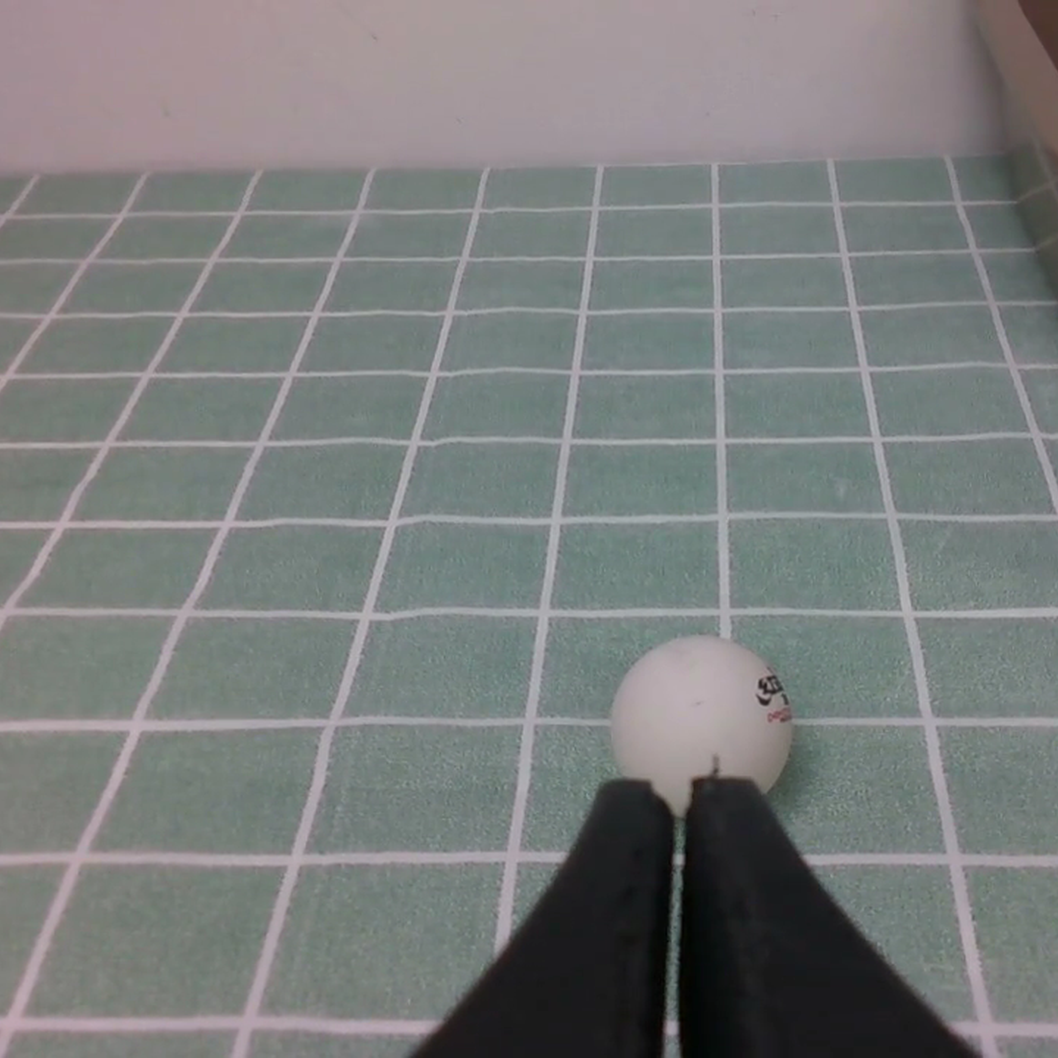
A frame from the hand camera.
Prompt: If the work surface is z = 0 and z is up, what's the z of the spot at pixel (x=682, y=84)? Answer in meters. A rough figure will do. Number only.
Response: 0.03

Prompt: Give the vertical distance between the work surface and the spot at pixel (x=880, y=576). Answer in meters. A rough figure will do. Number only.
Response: 0.00

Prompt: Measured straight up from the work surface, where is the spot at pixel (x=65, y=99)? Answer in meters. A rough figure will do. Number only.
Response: 0.03

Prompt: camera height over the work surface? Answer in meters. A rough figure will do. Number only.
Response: 0.23

